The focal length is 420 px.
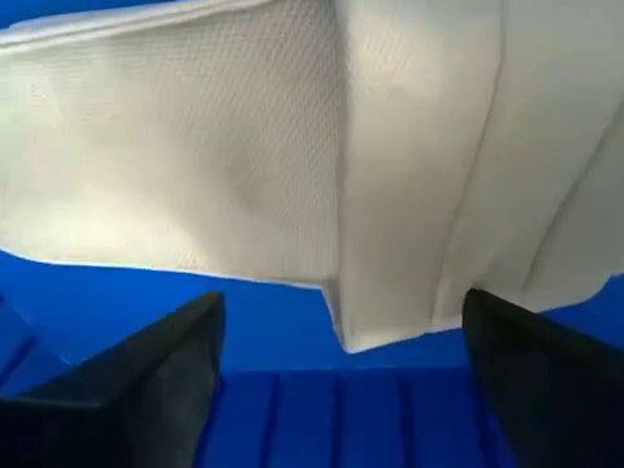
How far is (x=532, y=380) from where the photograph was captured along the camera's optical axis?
7.9 centimetres

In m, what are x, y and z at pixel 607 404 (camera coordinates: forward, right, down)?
(0.062, 0.044, 0.025)

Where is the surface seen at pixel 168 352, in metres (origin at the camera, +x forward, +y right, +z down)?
(0.072, -0.025, 0.020)

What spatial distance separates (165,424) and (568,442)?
68 millimetres

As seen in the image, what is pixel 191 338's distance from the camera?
8.2 centimetres

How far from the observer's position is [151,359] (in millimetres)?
69

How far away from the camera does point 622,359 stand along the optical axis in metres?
0.069

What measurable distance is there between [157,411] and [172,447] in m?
0.011

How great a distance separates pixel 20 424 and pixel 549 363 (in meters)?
0.077

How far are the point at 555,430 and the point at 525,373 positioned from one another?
1.1cm

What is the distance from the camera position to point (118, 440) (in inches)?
2.26

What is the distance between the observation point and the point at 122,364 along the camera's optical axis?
6.7 cm

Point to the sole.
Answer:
(144, 156)

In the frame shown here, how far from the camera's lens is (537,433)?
0.255ft

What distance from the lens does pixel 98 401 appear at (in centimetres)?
5.5
